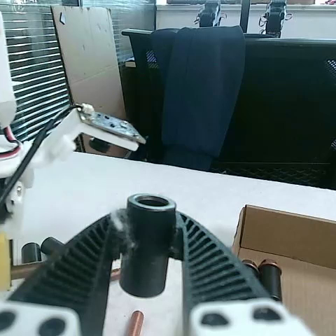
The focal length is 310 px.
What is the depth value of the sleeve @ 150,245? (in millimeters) roughly 121 millimeters
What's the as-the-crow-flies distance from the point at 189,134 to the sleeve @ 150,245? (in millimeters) roughly 385 millimeters
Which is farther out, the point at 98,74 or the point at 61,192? the point at 98,74
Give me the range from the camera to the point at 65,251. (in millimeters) roughly 100 millimeters
